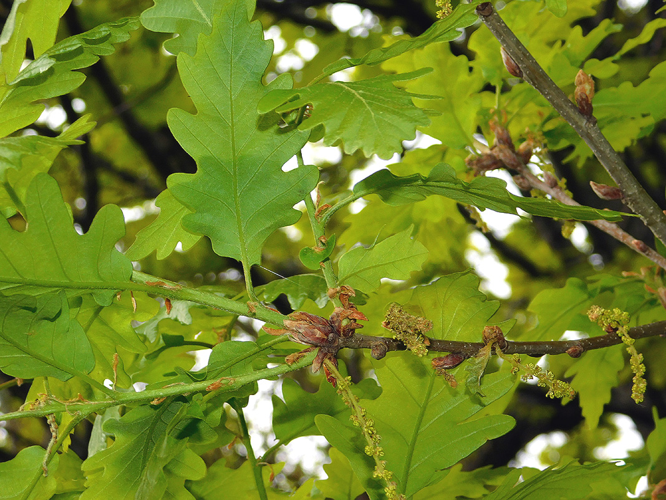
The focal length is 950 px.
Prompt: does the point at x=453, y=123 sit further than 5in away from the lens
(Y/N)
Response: Y

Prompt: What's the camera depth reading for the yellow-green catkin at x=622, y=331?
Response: roughly 10.1in

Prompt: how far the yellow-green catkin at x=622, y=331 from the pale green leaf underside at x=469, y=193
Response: roughly 2.5in

